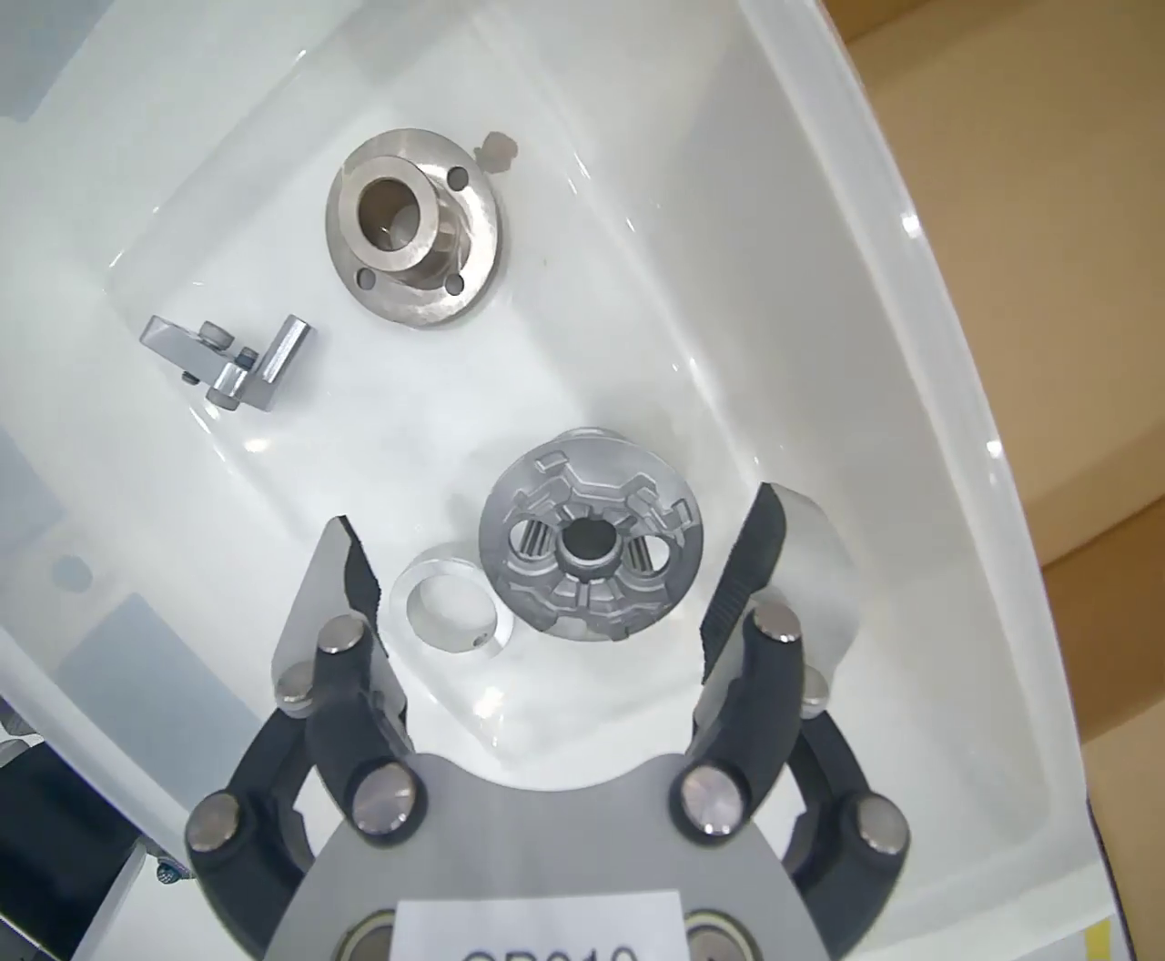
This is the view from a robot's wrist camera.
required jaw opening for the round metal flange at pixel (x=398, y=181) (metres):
0.06
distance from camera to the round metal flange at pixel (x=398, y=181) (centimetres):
13
